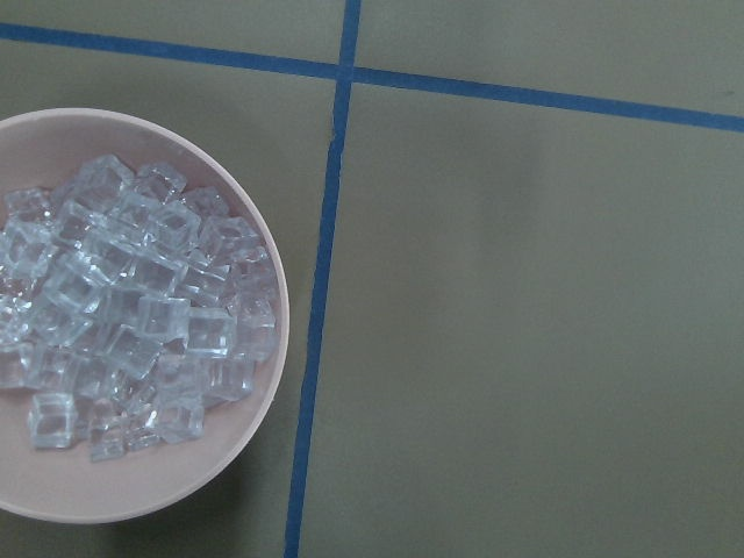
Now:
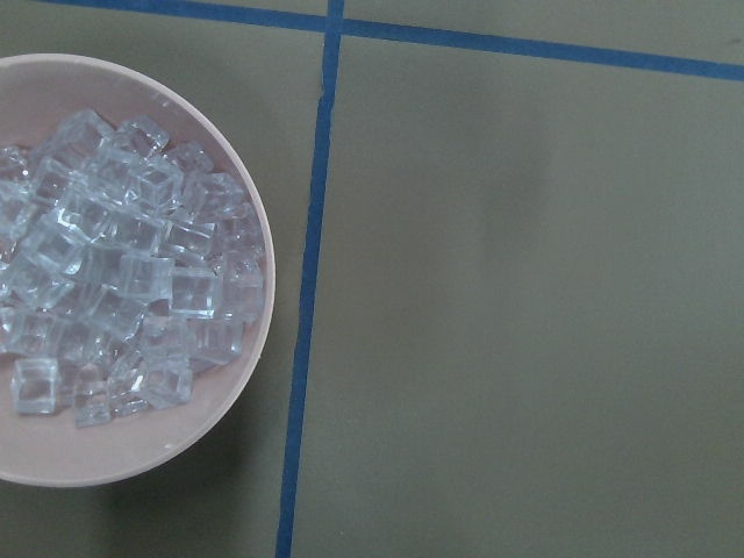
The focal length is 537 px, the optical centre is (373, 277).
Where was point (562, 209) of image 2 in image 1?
[562, 251]
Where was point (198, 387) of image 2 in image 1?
[209, 422]
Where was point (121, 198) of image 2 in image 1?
[140, 240]
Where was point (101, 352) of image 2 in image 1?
[117, 389]
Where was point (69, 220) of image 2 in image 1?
[89, 261]
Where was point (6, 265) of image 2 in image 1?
[27, 304]
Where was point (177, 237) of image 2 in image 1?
[192, 278]
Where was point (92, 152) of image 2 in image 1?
[112, 196]
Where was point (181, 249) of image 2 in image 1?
[197, 289]
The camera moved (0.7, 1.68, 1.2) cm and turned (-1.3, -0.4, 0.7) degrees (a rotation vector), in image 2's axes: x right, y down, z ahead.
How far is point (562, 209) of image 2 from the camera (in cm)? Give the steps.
Match in image 1: (562, 251)
Lens distortion: small
Without the rotation = (562, 251) rotated by (1.3, 0.4, -0.7) degrees = (566, 236)
Parallax in y = 236 - 209 = 27 px
Pixels from centre = 236 - 277 = -41 px
Depth = (focal length · move down - pixels from centre · move ahead) / parallax = (537 · 1.68 - (-41) · 1.2) / 27 = (902.16 - (-49.2)) / 27 = 951.36 / 27 = 35.2 cm
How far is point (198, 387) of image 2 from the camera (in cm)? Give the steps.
Match in image 1: (209, 422)
Lens distortion: small
Without the rotation = (209, 422) rotated by (1.3, 0.4, -0.7) degrees = (216, 411)
Parallax in y = 411 - 387 = 24 px
Pixels from centre = 411 - 277 = 134 px
Depth = (focal length · move down - pixels from centre · move ahead) / parallax = (537 · 1.68 - 134 · 1.2) / 24 = (902.16 - 160.8) / 24 = 741.36 / 24 = 30.9 cm
